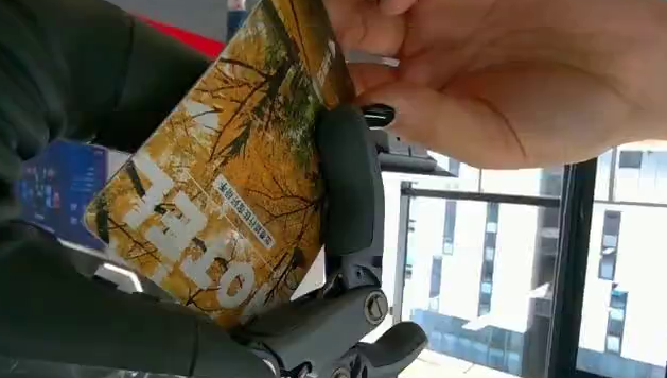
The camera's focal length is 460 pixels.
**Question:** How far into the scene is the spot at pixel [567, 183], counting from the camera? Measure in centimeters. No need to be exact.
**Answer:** 298 cm

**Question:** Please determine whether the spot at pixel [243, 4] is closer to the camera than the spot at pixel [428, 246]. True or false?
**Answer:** true

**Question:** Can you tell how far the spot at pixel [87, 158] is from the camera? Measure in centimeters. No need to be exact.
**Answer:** 505 cm

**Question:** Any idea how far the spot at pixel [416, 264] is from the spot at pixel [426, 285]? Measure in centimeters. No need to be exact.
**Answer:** 19 cm

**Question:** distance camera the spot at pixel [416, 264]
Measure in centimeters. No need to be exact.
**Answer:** 391 cm

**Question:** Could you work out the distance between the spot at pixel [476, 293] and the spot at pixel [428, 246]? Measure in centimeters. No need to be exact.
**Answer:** 54 cm

